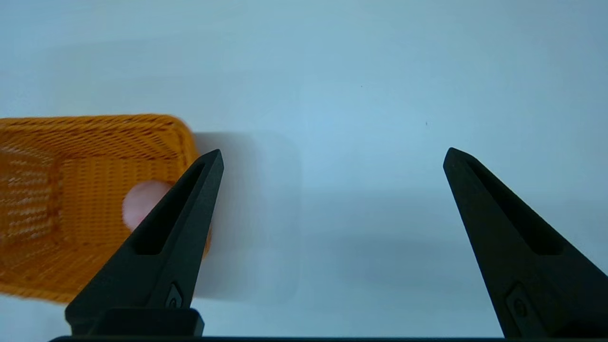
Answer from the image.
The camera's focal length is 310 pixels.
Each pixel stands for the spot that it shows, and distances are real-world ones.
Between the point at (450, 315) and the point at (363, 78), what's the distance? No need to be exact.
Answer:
About 30 centimetres.
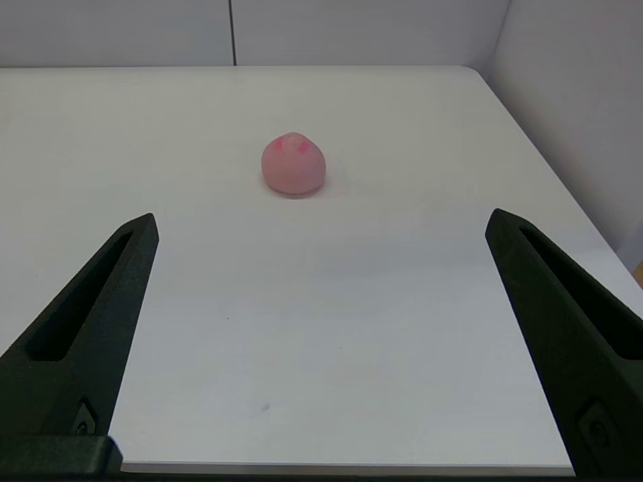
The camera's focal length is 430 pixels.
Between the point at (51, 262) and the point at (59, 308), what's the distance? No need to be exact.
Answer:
About 34 centimetres.
